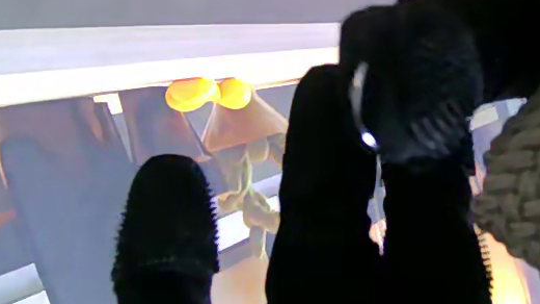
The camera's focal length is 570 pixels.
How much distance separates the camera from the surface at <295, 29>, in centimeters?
about 65.3 centimeters
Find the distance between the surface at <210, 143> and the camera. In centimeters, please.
about 53.7 centimeters
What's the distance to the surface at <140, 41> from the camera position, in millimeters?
about 508 millimeters
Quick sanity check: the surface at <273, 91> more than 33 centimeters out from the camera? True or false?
true
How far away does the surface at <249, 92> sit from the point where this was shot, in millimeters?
about 585 millimeters
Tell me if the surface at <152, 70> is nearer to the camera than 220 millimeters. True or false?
false
